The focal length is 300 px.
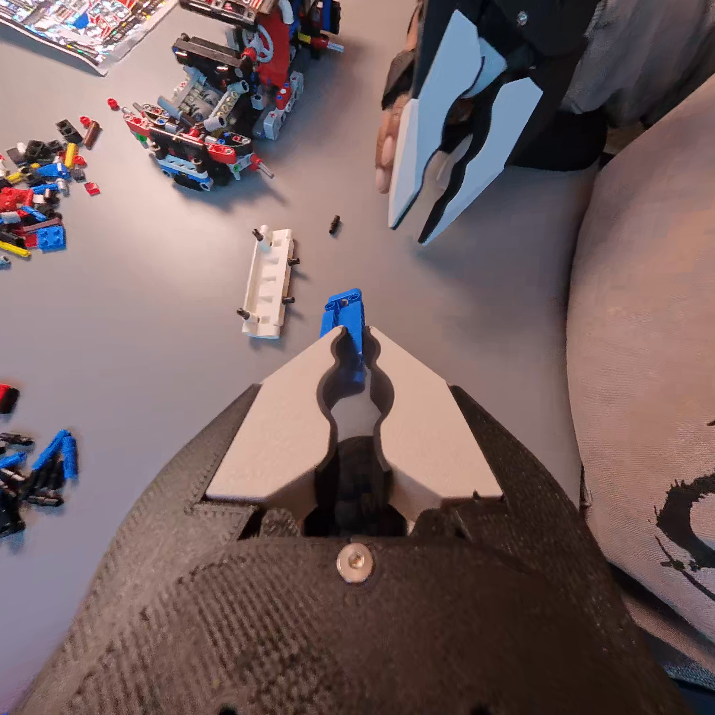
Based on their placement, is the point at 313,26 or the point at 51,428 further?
the point at 313,26

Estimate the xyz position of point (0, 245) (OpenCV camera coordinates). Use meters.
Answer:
(-0.253, -0.080, 0.213)

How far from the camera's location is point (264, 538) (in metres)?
0.056

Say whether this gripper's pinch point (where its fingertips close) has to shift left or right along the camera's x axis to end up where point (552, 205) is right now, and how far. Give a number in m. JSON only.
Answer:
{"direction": "right", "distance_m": 0.180}

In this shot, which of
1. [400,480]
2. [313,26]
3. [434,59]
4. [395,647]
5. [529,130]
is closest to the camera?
[395,647]

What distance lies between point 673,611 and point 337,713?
9.41 inches

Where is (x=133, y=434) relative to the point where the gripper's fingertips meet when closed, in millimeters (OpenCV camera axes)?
(-142, 63, 38)

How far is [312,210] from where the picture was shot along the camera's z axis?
25.2cm

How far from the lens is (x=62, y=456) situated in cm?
18.3

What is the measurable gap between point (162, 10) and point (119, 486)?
43.9cm

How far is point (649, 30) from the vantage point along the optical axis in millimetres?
226

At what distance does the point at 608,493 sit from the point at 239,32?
0.442 m

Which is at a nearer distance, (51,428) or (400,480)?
(400,480)

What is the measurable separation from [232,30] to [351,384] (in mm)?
334

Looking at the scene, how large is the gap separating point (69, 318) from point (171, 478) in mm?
218

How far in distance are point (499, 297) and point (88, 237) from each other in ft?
1.054

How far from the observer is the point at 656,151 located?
0.692ft

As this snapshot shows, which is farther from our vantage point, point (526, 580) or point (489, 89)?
point (489, 89)

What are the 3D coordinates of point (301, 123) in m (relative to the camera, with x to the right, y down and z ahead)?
(-0.052, -0.216, 0.277)

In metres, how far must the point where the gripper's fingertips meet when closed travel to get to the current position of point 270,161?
0.205

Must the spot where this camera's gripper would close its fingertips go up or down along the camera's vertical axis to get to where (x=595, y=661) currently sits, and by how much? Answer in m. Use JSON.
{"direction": "down", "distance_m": 0.055}

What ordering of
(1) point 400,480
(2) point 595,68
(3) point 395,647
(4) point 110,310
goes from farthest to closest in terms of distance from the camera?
(2) point 595,68 → (4) point 110,310 → (1) point 400,480 → (3) point 395,647

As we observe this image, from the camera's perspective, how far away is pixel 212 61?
0.220 meters

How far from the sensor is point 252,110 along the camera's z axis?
25.7 cm

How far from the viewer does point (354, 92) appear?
29.4 centimetres

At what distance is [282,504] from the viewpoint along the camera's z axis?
64 millimetres

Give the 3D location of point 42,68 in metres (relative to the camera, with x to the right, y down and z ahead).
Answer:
(-0.279, -0.256, 0.266)
